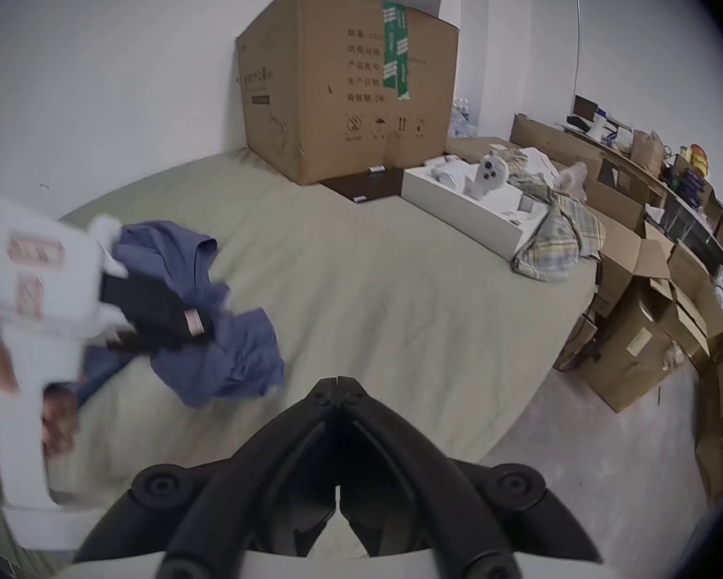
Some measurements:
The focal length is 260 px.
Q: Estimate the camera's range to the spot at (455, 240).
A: Estimated at 0.426 metres.
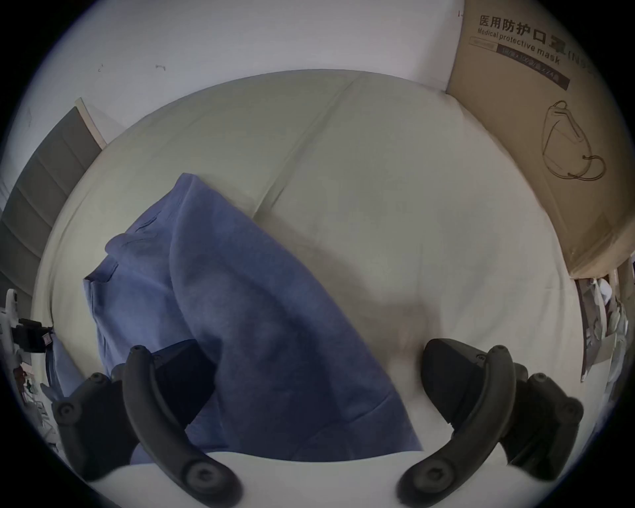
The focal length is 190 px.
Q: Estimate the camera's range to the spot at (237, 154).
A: Estimated at 0.133 metres.
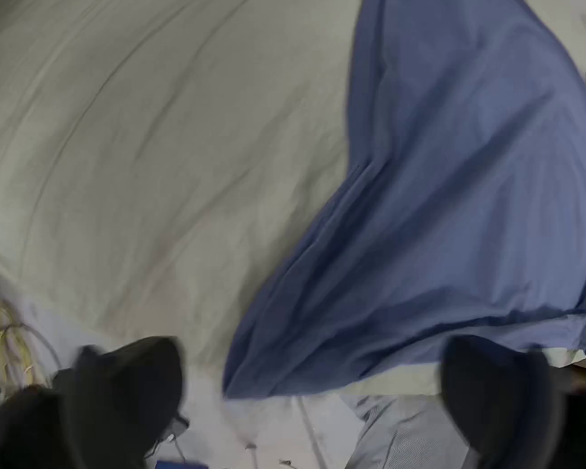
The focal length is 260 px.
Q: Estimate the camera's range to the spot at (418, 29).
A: Estimated at 0.121 metres.
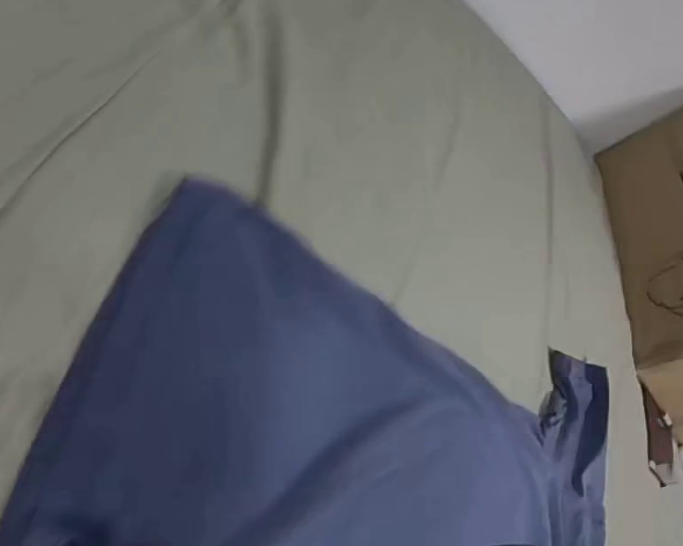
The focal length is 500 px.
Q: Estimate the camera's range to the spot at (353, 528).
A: Estimated at 0.284 metres.
